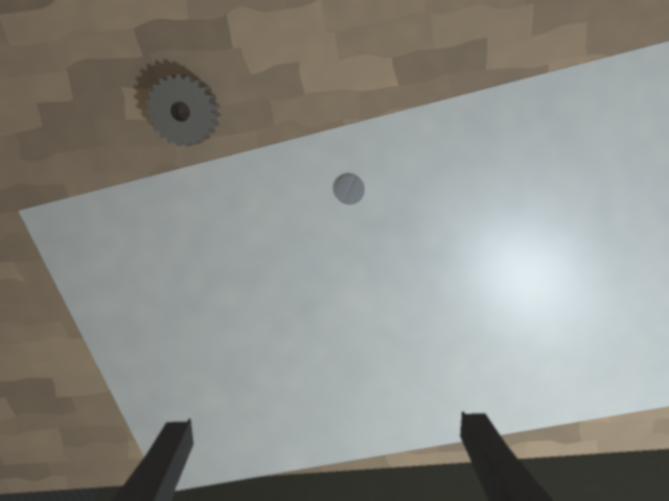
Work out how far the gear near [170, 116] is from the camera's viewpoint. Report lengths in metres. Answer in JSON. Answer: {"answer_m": 0.290}
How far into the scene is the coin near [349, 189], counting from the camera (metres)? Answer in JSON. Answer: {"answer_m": 0.315}
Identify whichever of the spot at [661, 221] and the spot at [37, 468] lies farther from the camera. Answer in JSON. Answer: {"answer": "spot at [37, 468]"}
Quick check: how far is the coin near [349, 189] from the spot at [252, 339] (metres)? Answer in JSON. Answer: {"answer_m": 0.149}
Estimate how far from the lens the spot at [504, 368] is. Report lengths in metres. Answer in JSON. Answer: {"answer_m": 0.364}
